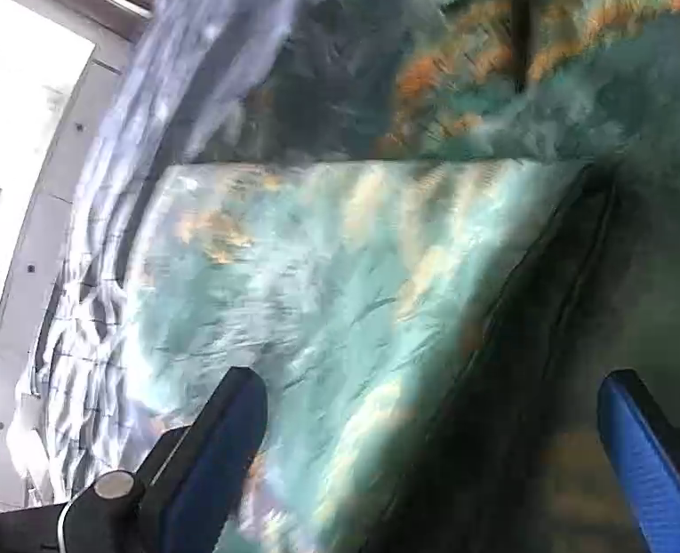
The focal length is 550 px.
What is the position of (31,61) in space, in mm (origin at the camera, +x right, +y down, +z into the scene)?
(-1685, -1065, 2418)

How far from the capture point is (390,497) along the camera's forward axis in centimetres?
13.8

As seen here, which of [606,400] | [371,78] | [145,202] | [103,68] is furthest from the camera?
[103,68]

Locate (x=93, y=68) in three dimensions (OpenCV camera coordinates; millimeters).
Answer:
(-1210, -946, 2298)

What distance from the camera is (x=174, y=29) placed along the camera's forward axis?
3.043 feet

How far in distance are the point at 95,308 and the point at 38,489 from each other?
1.204ft

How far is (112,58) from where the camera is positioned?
234.0 centimetres

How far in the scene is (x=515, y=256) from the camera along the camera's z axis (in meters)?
0.14

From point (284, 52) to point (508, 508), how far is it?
0.34 metres

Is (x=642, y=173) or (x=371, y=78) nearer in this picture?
(x=642, y=173)

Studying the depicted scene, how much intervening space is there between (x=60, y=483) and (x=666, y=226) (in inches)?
30.31

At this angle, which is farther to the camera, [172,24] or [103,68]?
[103,68]

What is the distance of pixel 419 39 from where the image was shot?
0.28 meters

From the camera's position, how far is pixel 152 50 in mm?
1031

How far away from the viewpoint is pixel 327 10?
1.179ft

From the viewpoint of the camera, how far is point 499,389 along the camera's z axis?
0.15 metres

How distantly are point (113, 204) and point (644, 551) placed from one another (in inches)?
31.74

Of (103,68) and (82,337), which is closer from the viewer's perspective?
(82,337)

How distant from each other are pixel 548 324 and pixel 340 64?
9.59 inches

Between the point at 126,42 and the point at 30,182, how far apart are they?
2.675 ft

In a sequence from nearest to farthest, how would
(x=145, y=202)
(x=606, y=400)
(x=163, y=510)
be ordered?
(x=163, y=510), (x=606, y=400), (x=145, y=202)

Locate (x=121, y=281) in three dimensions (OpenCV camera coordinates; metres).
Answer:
(-0.260, 0.010, 0.616)

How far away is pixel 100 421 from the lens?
1.844 ft
